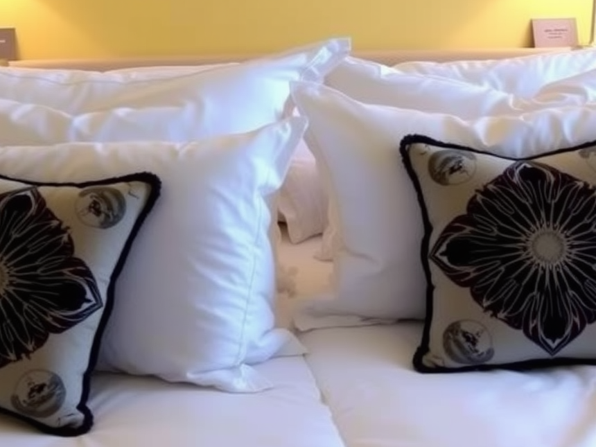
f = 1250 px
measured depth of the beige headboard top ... 350cm.
